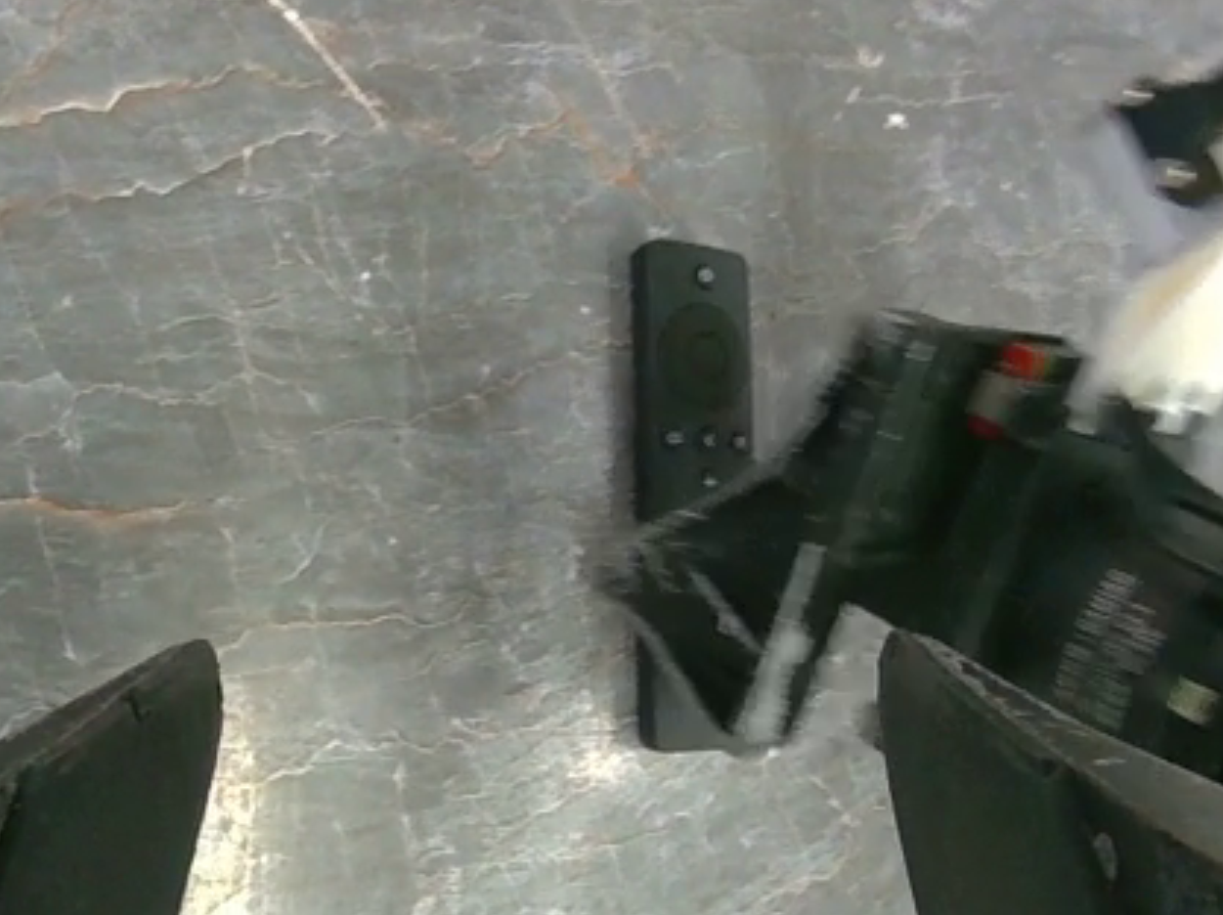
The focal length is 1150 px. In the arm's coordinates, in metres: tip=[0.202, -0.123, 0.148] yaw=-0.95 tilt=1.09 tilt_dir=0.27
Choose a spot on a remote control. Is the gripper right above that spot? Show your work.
Remote control: at (693, 435)
Going straight down, the gripper lands at: (216, 669)
Offset right in the picture ~ 0.133 m
Offset up in the picture ~ 0.067 m
Picture right, in the arm's axes = (cos(yaw), sin(yaw)) = (cos(-0.95), sin(-0.95)) = (0.582, -0.813)
Picture up, in the arm's axes = (-sin(yaw), cos(yaw)) = (0.813, 0.582)
Move = offset right * picture right + offset up * picture up = 0.133 * (0.582, -0.813) + 0.067 * (0.813, 0.582) = (0.132, -0.069) m
New position = tip + move = (0.202, -0.123) + (0.132, -0.069) = (0.334, -0.192) m
Length of the move = sqrt(0.132**2 + (-0.069)**2) = 0.149 m
Lined up (within 0.02 m)? 0.149 >= 0.02, so no
